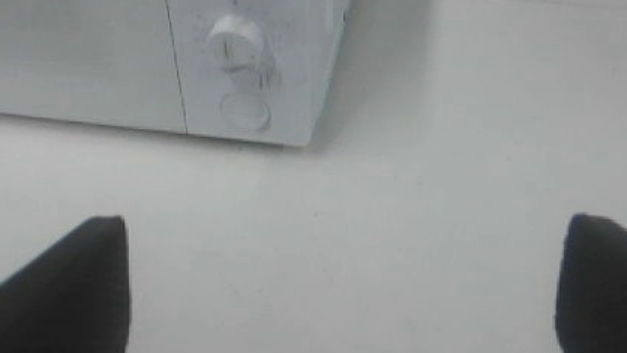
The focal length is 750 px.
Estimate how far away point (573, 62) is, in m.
0.651
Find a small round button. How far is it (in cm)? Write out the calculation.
Location: (246, 111)
Opposite edges: (222, 112), (269, 112)
Span in the image = 269 − 222 = 47 px
True span ≈ 3.4 cm
Distance = focal length × true span ÷ span in the image = 750 × 3.4 ÷ 47 = 54.3 cm
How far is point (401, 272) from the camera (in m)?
0.483
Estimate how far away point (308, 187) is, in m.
0.538
